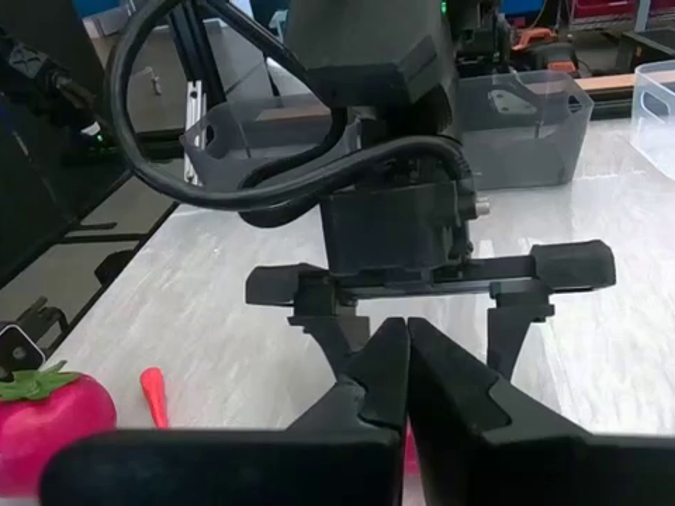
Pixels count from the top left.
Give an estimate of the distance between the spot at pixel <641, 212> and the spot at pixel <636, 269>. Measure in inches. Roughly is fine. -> roughly 3 in
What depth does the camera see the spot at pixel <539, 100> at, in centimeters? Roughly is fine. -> Roughly 52 cm.
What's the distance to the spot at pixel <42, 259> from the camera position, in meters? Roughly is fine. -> Depth: 2.21 m.
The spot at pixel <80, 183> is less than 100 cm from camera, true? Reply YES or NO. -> NO
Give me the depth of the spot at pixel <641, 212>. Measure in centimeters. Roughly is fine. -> It's roughly 40 cm from the lens.
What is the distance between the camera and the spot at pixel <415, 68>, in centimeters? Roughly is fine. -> Roughly 17 cm.
